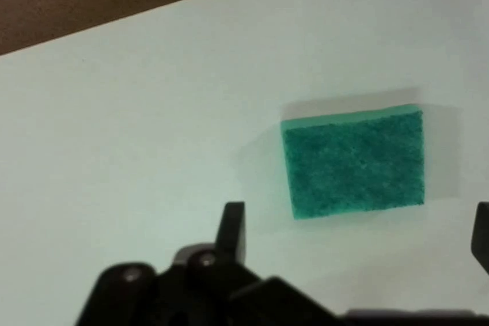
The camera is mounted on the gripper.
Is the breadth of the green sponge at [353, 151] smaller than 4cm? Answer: nope
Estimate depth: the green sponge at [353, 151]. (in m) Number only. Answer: 0.27
